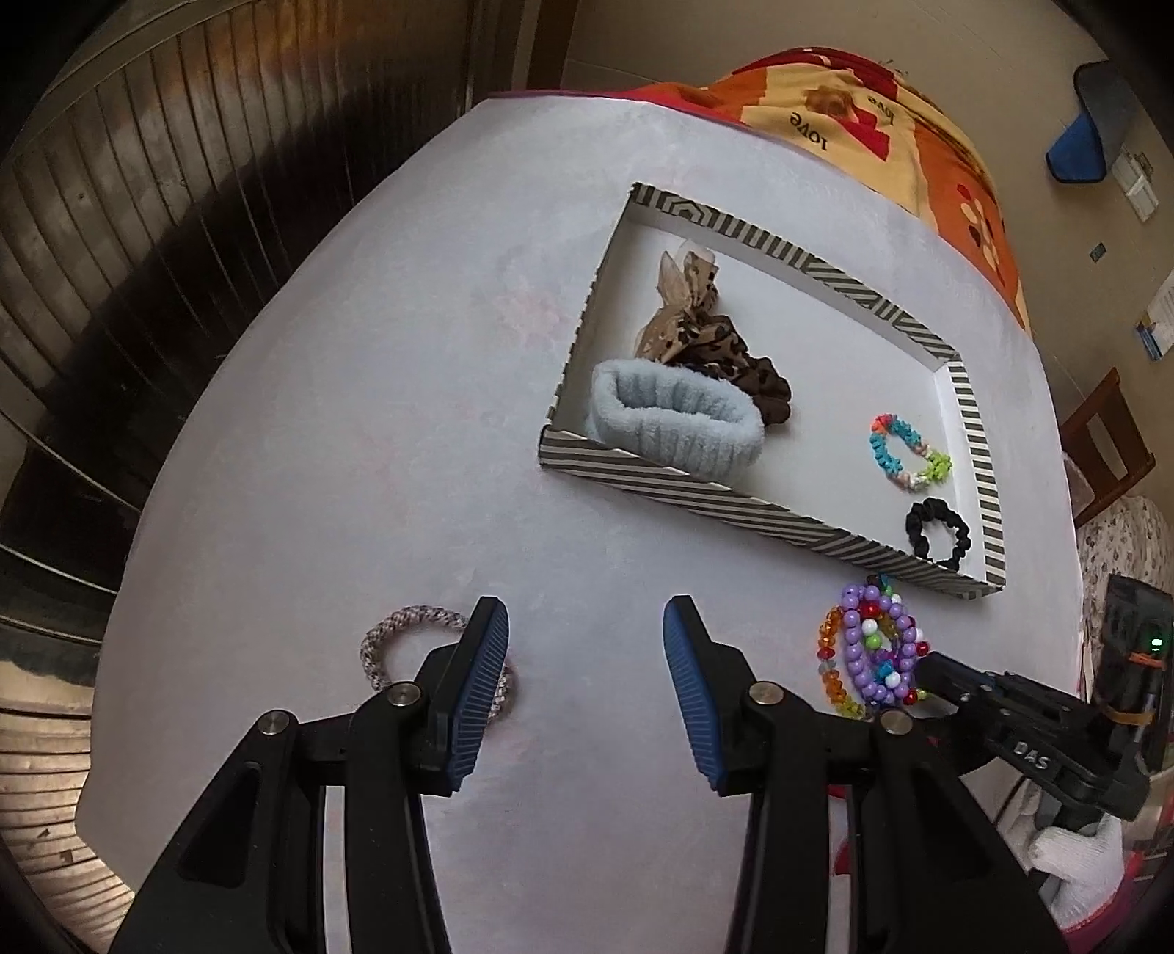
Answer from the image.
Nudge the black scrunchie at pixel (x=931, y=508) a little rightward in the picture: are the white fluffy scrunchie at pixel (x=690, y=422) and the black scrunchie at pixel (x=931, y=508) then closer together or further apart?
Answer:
further apart
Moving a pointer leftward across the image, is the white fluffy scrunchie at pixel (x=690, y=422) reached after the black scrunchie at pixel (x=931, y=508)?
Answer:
yes
